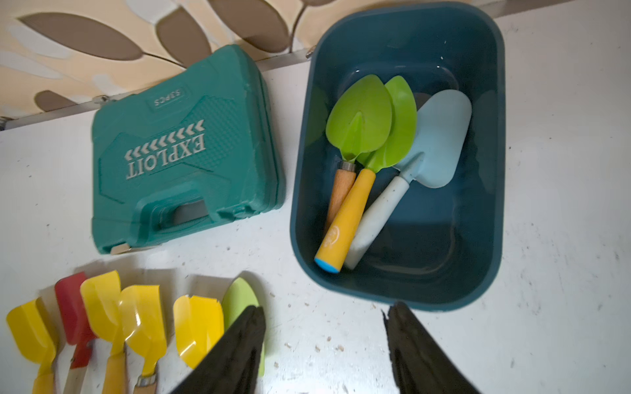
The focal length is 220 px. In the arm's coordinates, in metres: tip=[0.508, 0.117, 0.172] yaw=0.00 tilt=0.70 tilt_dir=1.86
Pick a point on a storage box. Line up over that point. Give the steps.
Storage box: pixel (492, 170)
Where the gripper would land: (352, 275)
Offset right in the image ≈ 0.116 m
Offset up in the image ≈ 0.083 m
Image right, in the arm's axes = (cos(yaw), sin(yaw)) = (cos(0.00), sin(0.00)) = (1.000, 0.000)
Image up, in the arm's axes = (-sin(yaw), cos(yaw)) = (0.000, 1.000)
Move = offset right * image right + offset up * image up = 0.116 * (1.000, 0.000) + 0.083 * (0.000, 1.000) = (0.116, 0.083) m
New position = tip + move = (0.508, 0.117) + (0.116, 0.083) = (0.624, 0.200) m
Distance to move = sqrt(0.116^2 + 0.083^2) = 0.143 m
Already lined up (within 0.02 m)? 0.143 >= 0.02, so no
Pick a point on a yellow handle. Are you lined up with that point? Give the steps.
Yellow handle: pixel (347, 218)
Where the gripper would land: (352, 275)
Offset right in the image ≈ -0.001 m
Offset up in the image ≈ 0.051 m
Image right, in the arm's axes = (cos(yaw), sin(yaw)) = (cos(0.00), sin(0.00)) = (1.000, 0.000)
Image up, in the arm's axes = (-sin(yaw), cos(yaw)) = (0.000, 1.000)
Move = offset right * image right + offset up * image up = -0.001 * (1.000, 0.000) + 0.051 * (0.000, 1.000) = (-0.001, 0.051) m
New position = tip + move = (0.508, 0.117) + (-0.001, 0.051) = (0.507, 0.168) m
Distance to move = sqrt((-0.001)^2 + 0.051^2) = 0.051 m
Lined up (within 0.02 m)? 0.051 >= 0.02, so no
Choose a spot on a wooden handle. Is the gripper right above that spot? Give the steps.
Wooden handle: pixel (358, 116)
Where the gripper would land: (352, 275)
Offset right in the image ≈ 0.011 m
Offset up in the image ≈ 0.155 m
Image right, in the arm's axes = (cos(yaw), sin(yaw)) = (cos(0.00), sin(0.00)) = (1.000, 0.000)
Image up, in the arm's axes = (-sin(yaw), cos(yaw)) = (0.000, 1.000)
Move = offset right * image right + offset up * image up = 0.011 * (1.000, 0.000) + 0.155 * (0.000, 1.000) = (0.011, 0.155) m
New position = tip + move = (0.508, 0.117) + (0.011, 0.155) = (0.519, 0.272) m
Distance to move = sqrt(0.011^2 + 0.155^2) = 0.155 m
Lined up (within 0.02 m)? 0.155 >= 0.02, so no
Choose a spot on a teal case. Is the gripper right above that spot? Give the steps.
Teal case: pixel (184, 153)
Where the gripper would land: (352, 275)
Offset right in the image ≈ -0.187 m
Offset up in the image ≈ 0.123 m
Image right, in the arm's axes = (cos(yaw), sin(yaw)) = (cos(0.00), sin(0.00)) = (1.000, 0.000)
Image up, in the arm's axes = (-sin(yaw), cos(yaw)) = (0.000, 1.000)
Move = offset right * image right + offset up * image up = -0.187 * (1.000, 0.000) + 0.123 * (0.000, 1.000) = (-0.187, 0.123) m
New position = tip + move = (0.508, 0.117) + (-0.187, 0.123) = (0.321, 0.240) m
Distance to move = sqrt((-0.187)^2 + 0.123^2) = 0.224 m
Lined up (within 0.02 m)? 0.224 >= 0.02, so no
